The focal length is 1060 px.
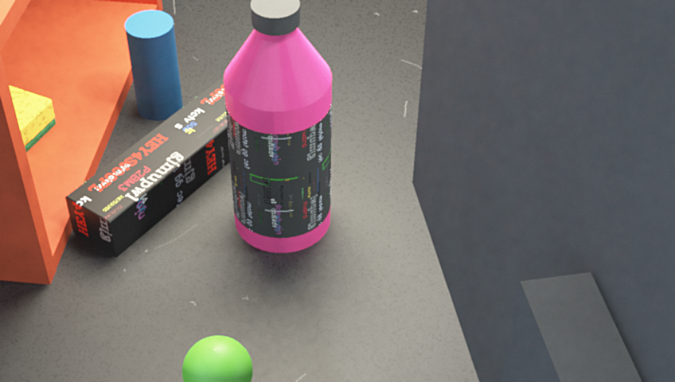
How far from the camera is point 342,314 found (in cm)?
70.9

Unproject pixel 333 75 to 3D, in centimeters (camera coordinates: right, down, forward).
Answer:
(-0.4, -9.8, 89.8)

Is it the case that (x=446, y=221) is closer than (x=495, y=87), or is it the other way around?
(x=495, y=87)

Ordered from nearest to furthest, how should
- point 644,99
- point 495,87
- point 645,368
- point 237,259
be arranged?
point 644,99 → point 645,368 → point 495,87 → point 237,259

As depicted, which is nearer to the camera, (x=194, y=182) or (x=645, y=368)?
(x=645, y=368)

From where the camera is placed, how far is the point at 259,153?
2.254 feet

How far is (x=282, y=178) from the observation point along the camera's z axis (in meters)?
0.70

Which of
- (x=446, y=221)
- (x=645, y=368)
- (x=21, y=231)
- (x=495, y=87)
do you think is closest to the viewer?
(x=645, y=368)

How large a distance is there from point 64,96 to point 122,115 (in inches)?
1.90

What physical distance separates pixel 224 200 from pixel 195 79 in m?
0.15

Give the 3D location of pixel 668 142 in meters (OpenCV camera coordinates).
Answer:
(0.092, -0.013, 0.296)

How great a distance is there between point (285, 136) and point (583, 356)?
1.203ft

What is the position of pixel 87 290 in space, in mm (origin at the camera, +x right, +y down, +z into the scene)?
(-170, 67, 723)

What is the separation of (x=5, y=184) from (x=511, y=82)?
0.36 meters

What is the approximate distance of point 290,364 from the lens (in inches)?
26.75

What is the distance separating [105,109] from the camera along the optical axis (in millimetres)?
841

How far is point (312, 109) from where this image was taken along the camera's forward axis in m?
0.67

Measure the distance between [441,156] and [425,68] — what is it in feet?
0.17

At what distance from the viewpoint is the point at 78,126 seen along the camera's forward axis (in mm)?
826

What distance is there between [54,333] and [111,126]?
0.20m

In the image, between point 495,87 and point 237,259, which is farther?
point 237,259

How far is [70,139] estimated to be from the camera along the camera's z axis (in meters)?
0.81

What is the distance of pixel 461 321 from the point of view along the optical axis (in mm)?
562
